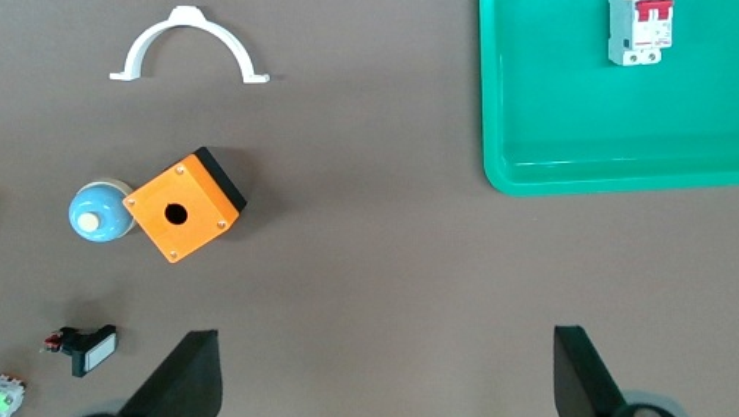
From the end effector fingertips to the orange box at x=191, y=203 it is 0.421 m.
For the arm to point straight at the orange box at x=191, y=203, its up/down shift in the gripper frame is 0.050 m down.
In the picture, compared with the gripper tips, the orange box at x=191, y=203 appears higher.
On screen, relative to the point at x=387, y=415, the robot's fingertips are higher.
